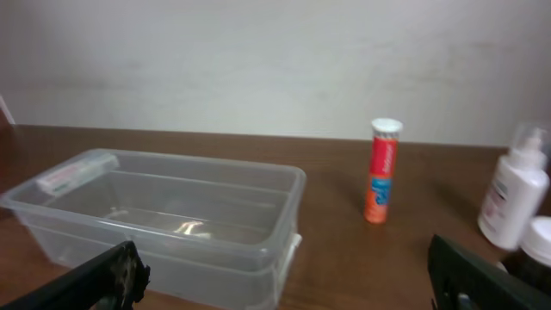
Operator: Mirror this picture across its vertical midline: is the white bottle seen at 519,185 now right or left of centre?
A. right
B. left
Robot: B
Operator: Measured horizontally, which side edge of the photo is a longer distance from the white bottle seen at 519,185: left or right?
A. left
B. right
Robot: A
